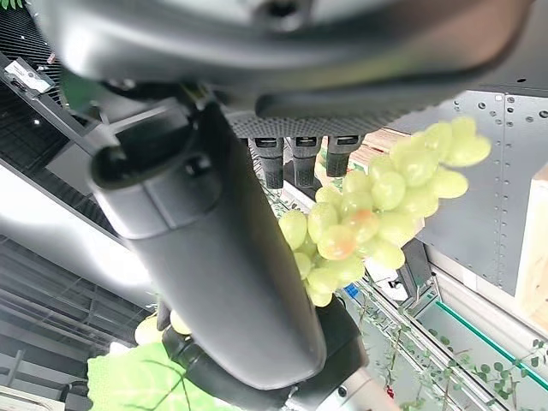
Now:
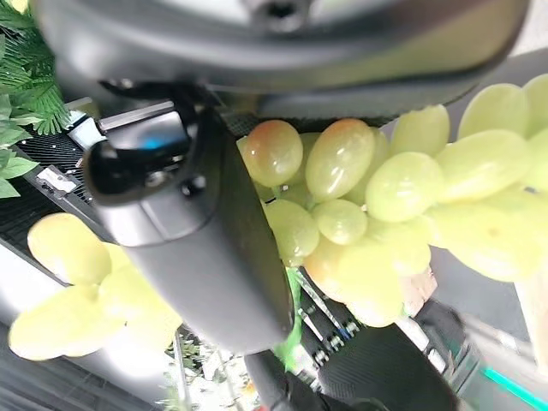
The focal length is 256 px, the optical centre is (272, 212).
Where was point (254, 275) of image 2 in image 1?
on the gripper
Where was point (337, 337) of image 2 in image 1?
hidden
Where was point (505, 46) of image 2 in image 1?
on the gripper
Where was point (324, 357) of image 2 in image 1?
hidden
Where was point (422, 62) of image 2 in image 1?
on the gripper
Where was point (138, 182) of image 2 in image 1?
on the gripper
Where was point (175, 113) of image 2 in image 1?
moved
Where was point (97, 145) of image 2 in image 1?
on the gripper
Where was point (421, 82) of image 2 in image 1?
on the gripper
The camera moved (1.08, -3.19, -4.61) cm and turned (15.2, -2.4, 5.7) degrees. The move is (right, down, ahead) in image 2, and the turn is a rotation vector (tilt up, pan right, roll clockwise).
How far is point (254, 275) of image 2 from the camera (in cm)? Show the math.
In image 1: it moves with the camera, so can't triangulate
Depth ≈ 7.0 cm
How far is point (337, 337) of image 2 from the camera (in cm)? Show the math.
In image 1: hidden, so can't triangulate
Depth ≈ 21.0 cm
